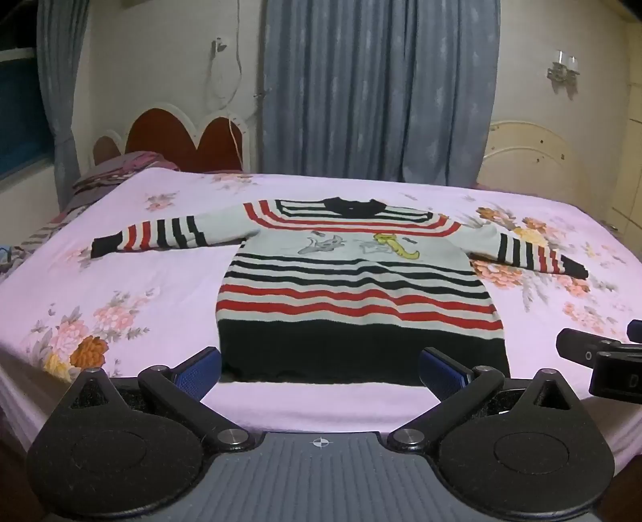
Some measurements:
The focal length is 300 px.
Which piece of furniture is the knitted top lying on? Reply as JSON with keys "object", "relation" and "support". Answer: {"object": "knitted top", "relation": "on", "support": "bed"}
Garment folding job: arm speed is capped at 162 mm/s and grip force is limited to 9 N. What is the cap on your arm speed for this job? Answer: 162 mm/s
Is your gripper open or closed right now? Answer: It's open
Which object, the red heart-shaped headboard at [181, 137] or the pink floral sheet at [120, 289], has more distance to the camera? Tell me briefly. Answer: Probably the red heart-shaped headboard.
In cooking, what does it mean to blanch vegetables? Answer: Boil briefly, then chill in ice water
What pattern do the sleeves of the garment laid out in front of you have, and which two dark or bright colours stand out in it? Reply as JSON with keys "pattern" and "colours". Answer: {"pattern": "stripes", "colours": ["black", "red"]}
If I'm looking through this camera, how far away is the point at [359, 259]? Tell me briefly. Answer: 0.60 metres or so.
